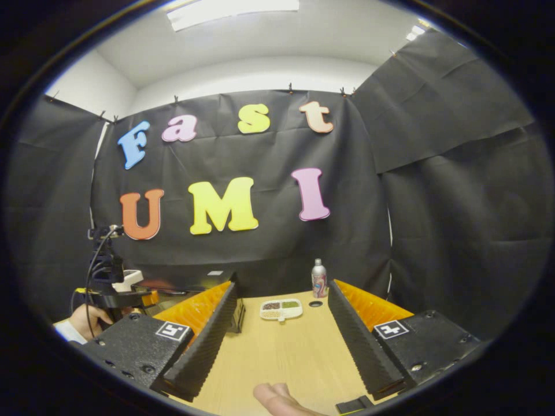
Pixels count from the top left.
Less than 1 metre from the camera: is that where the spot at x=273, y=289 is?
yes
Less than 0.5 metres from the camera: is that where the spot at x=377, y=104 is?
no
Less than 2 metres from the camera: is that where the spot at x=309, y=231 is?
yes
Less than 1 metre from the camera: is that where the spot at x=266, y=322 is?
yes
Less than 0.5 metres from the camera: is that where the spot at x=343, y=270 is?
no
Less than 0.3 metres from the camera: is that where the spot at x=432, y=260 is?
no
